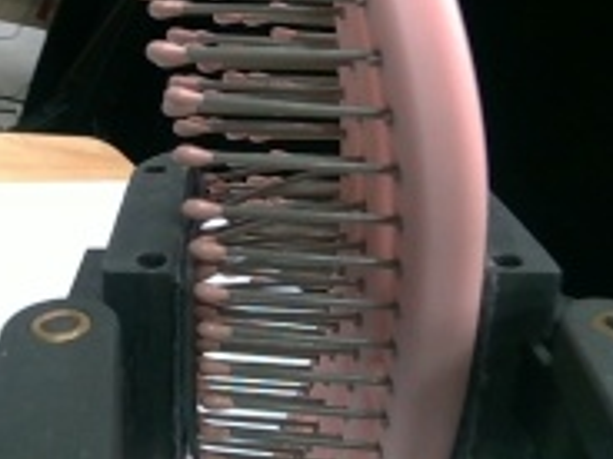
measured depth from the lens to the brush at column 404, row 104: 3.0 inches
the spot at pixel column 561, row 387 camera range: 3.0 inches
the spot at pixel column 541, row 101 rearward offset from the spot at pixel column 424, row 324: 42.4 inches
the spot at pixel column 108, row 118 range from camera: 59.5 inches
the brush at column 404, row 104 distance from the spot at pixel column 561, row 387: 1.3 inches
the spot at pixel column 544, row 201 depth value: 46.1 inches
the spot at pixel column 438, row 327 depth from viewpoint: 3.2 inches
